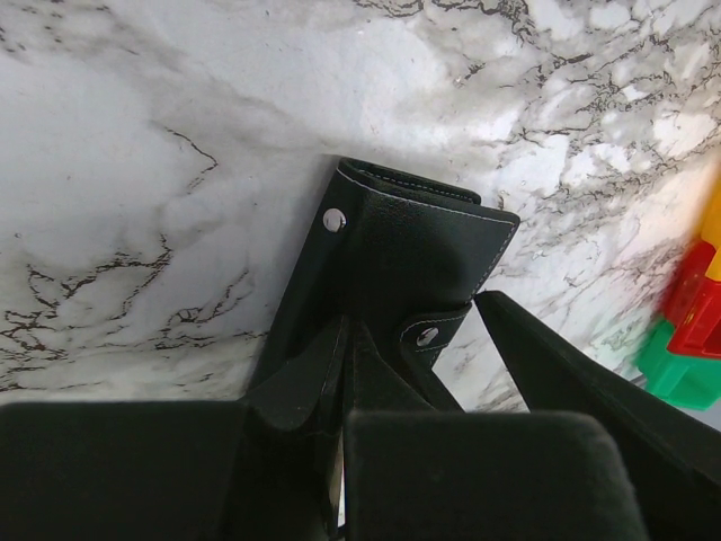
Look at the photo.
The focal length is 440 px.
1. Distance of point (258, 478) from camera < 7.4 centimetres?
yes
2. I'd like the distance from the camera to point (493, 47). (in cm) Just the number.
13.4
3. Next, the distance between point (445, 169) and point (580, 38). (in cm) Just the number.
6.6
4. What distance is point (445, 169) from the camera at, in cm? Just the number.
15.4
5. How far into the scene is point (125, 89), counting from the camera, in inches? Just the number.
3.5
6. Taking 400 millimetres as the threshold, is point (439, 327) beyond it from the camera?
no
